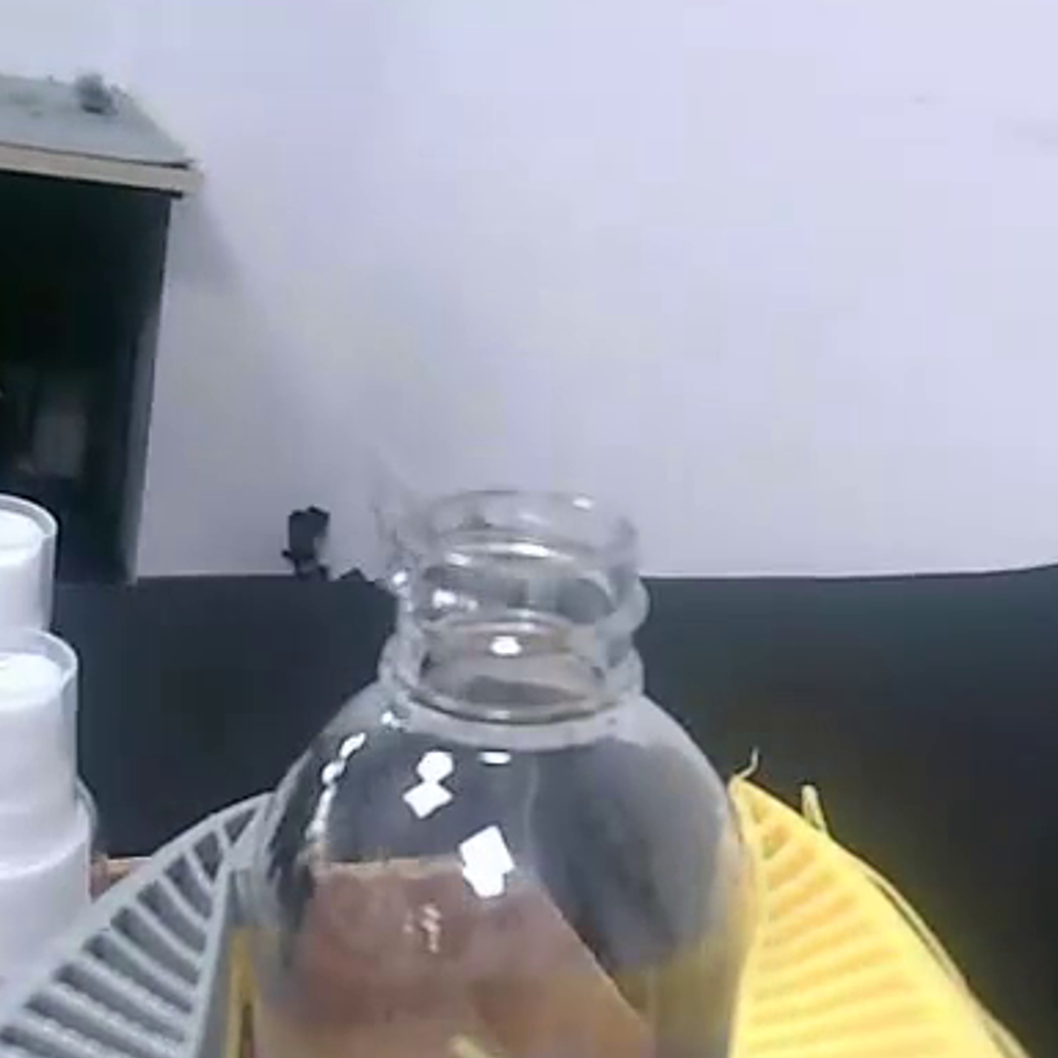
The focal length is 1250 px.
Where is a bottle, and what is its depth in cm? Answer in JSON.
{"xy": [497, 877], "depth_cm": 9.9}
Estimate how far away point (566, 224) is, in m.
1.33
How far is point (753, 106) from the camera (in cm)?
107.1
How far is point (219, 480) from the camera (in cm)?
205.4
